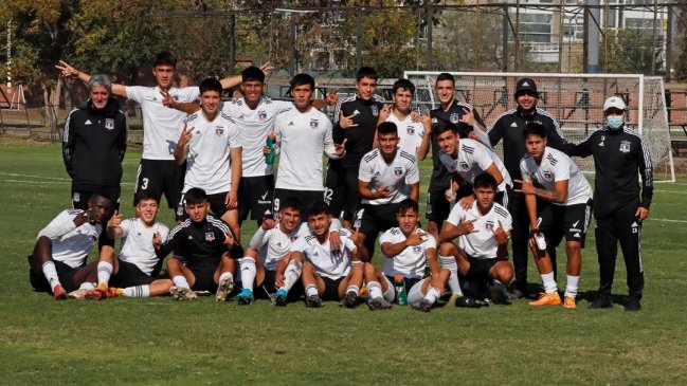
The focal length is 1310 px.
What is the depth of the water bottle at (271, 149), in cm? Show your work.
Edges: (271, 133), (271, 165)
Actual size ≈ 34.6 cm
Apparent size = 165 − 133 = 32 px
Distance from the camera = focal length × actual size ÷ apparent size = 1310 × 34.6 ÷ 32 = 1416.4 cm
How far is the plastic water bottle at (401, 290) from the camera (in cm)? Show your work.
Edges: (399, 274), (403, 305)
Actual size ≈ 30.0 cm
Apparent size = √((403 − 399)² + (305 − 274)²) = 31 px
Distance from the camera = focal length × actual size ÷ apparent size = 1310 × 30.0 ÷ 31 = 1267.7 cm
